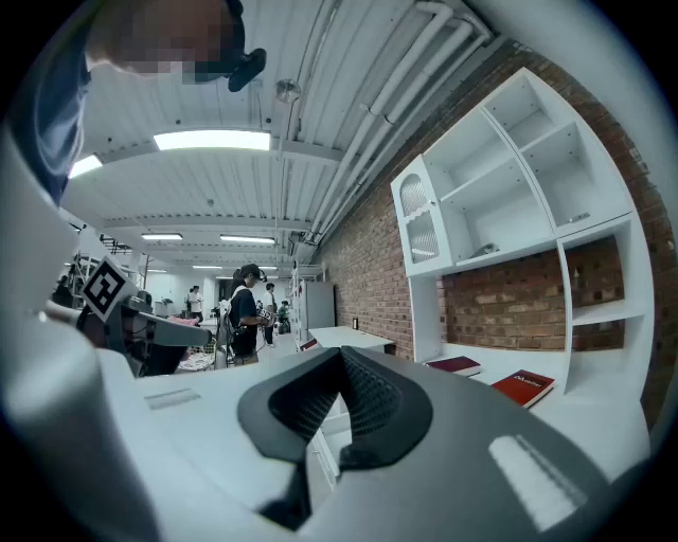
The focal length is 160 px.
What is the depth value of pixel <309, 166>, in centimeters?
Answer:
Approximately 191.8 centimeters.
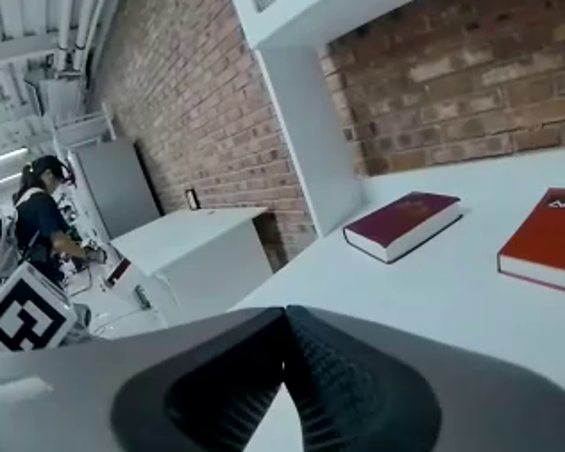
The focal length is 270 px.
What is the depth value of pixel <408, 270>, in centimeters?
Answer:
Approximately 44.9 centimeters.
